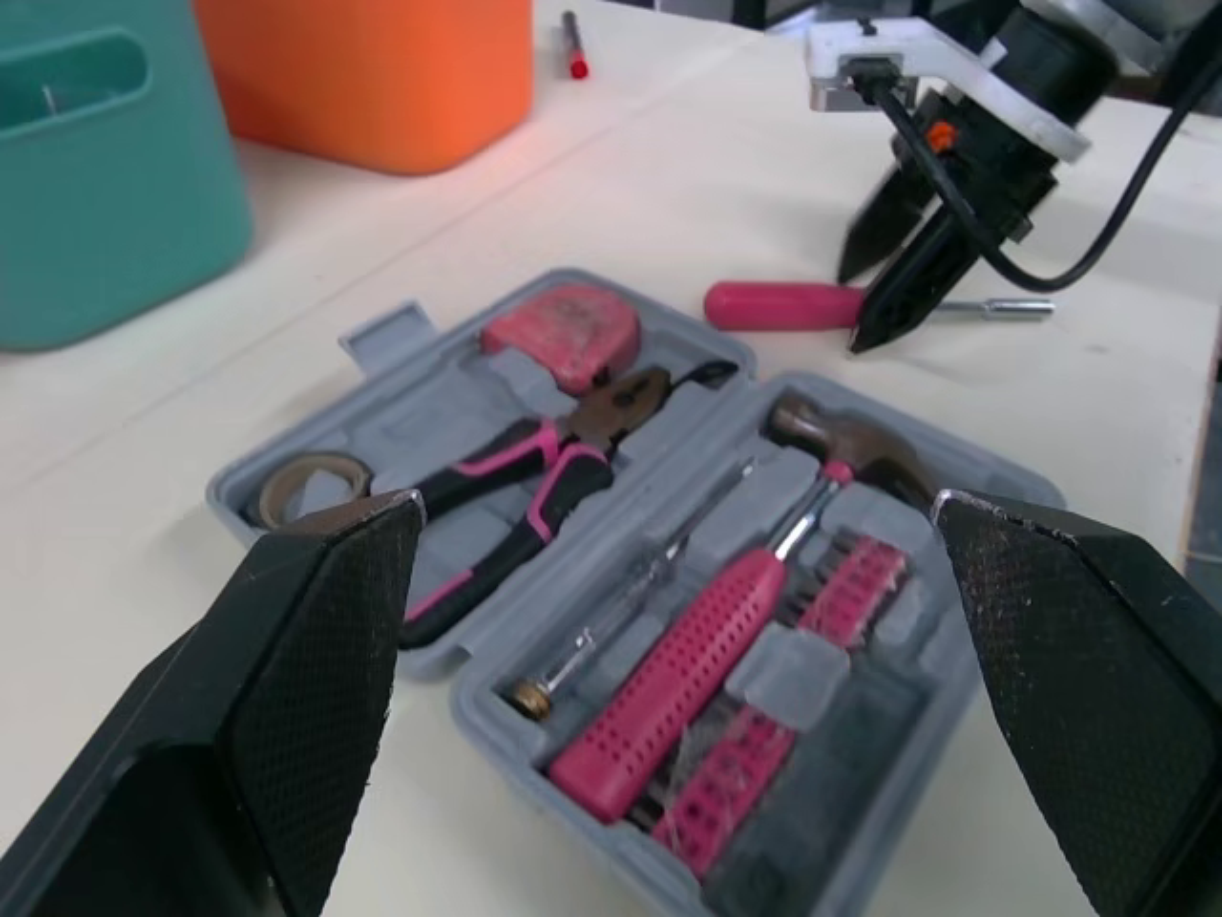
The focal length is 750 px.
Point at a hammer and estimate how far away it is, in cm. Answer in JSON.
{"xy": [854, 447], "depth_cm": 28.5}
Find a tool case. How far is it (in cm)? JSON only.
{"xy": [867, 707], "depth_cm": 22.5}
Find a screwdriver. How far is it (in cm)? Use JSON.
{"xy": [531, 696], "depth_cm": 22.0}
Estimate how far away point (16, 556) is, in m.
0.270
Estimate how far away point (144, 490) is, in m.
0.292
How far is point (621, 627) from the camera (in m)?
0.240
